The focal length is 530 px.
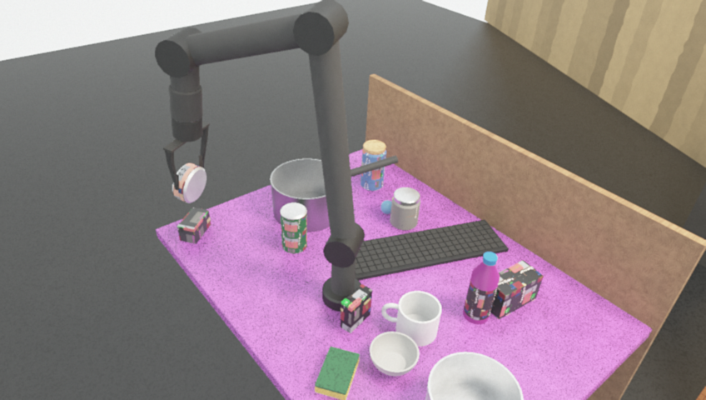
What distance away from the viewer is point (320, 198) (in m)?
1.396

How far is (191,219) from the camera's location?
1.399 m

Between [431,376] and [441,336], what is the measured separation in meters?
0.198

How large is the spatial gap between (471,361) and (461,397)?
0.257 feet

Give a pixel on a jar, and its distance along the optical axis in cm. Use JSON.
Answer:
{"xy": [370, 157], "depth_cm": 155.2}

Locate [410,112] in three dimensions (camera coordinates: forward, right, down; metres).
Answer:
(1.608, 0.172, -0.266)

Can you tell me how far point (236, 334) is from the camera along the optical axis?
118.3 cm

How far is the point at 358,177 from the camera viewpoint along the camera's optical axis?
1.684 metres

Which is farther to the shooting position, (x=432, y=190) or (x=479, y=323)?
(x=432, y=190)

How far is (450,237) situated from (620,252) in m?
0.412

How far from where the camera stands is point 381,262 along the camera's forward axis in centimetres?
134.7

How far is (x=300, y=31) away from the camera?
2.874ft

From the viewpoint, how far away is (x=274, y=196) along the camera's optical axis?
144.0cm

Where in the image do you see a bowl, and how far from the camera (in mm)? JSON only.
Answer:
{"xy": [394, 353], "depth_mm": 1133}

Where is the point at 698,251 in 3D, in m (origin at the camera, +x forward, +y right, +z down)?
(1.080, 0.701, 0.104)

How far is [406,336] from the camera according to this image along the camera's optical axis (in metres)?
1.126

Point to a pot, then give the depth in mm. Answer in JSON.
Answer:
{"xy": [309, 186], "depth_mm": 1596}

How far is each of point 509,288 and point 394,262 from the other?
0.952ft

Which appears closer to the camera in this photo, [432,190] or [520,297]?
[520,297]

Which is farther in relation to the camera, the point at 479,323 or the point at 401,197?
the point at 401,197
